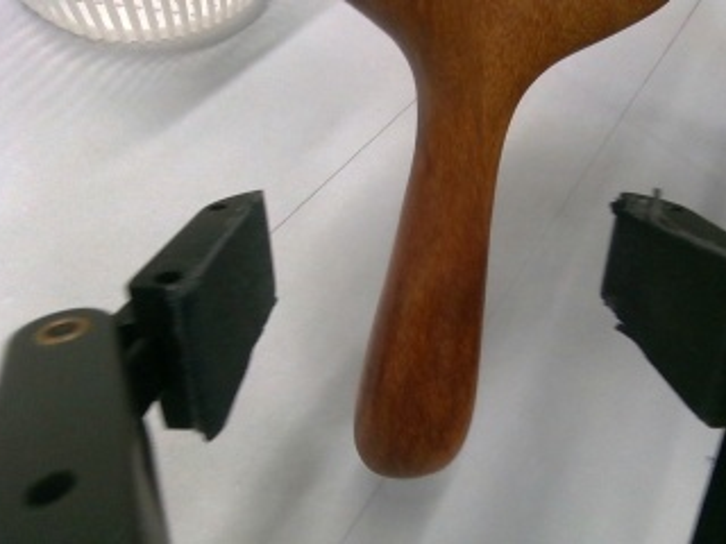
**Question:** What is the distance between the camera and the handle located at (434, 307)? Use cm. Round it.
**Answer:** 10cm.

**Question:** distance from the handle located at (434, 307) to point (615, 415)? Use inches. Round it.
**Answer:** 5in.

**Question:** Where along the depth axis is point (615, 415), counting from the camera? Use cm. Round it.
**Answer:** 19cm.

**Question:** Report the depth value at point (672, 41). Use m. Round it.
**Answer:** 0.31m.

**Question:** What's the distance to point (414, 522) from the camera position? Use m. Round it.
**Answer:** 0.17m.

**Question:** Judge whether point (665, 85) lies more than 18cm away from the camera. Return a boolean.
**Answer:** True

